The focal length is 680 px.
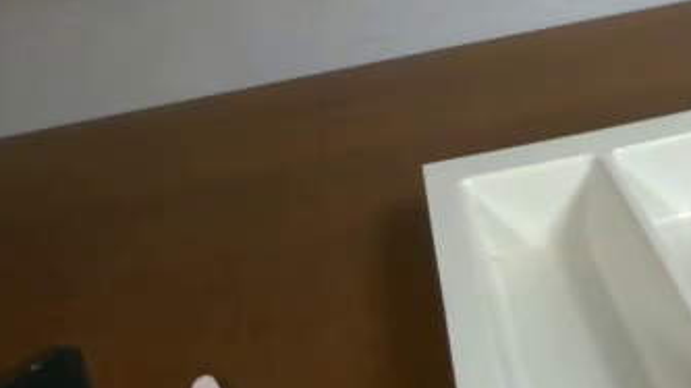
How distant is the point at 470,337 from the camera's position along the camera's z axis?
10.07 inches

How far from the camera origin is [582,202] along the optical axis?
0.340 meters

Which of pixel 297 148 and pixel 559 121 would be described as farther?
pixel 297 148

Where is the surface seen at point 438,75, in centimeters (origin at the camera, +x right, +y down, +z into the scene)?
(8.0, -10.0, 56.2)

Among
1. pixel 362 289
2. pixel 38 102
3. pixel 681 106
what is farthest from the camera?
pixel 38 102

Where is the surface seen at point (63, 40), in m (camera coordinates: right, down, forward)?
(-0.250, -0.138, 0.619)

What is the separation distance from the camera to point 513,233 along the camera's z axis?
0.355m

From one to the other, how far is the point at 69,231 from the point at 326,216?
195 mm

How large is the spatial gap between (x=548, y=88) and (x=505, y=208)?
184 millimetres

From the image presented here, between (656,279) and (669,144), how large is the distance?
91 mm

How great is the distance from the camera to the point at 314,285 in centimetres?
38.5

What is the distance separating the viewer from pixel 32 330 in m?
0.417

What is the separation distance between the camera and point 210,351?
363 millimetres

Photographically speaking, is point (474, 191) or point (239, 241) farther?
point (239, 241)

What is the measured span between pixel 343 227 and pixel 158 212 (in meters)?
0.148

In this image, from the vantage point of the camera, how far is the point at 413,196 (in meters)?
0.429

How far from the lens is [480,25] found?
23.16 inches

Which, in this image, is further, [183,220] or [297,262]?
[183,220]

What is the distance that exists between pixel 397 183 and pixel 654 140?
0.170 meters

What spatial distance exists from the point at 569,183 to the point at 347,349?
140 millimetres

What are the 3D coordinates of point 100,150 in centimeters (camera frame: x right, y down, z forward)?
(-20.9, -3.9, 60.4)

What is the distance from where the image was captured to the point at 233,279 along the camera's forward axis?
1.335 ft

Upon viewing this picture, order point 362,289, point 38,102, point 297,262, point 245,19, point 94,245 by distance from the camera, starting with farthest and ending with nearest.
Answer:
point 38,102 → point 245,19 → point 94,245 → point 297,262 → point 362,289
